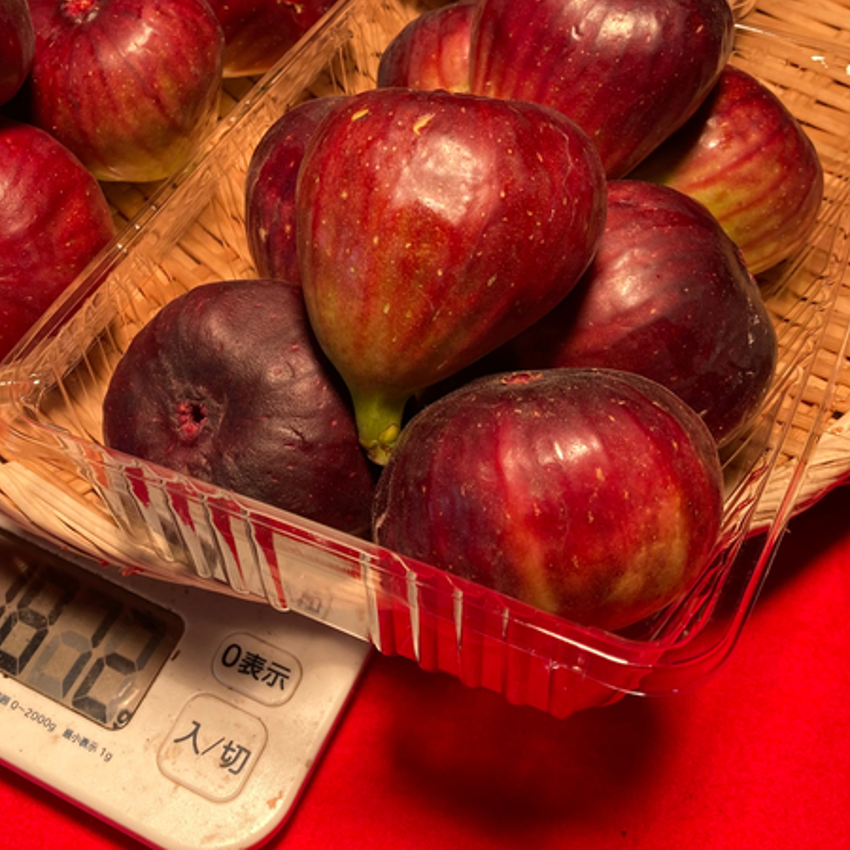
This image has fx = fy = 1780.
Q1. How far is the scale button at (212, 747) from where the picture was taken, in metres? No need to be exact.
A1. Approximately 0.38 m.

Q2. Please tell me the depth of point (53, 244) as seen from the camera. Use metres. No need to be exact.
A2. 0.39 m from the camera.

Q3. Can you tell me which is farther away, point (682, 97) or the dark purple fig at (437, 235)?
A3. That's point (682, 97).

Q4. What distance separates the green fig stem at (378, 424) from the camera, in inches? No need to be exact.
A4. Maybe 14 in.

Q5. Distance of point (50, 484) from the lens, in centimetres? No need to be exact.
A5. Somewhere near 38 cm.

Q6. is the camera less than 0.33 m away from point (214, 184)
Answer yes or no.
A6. no

